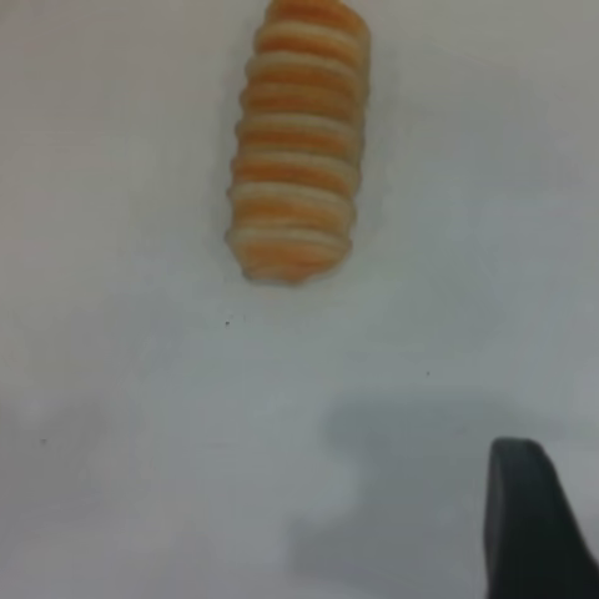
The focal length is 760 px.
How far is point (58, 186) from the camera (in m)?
0.392
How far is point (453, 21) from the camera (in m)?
0.421
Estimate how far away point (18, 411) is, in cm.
37.3
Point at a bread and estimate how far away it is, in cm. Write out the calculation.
Location: (298, 139)
Edges: (236, 134), (363, 147)
Apparent size = √((363 - 236)² + (147 - 134)²) = 128 px
Physical size ≈ 6.3 cm
Distance = focal length × physical size / apparent size = 760 × 6.3 / 128 = 37.4 cm
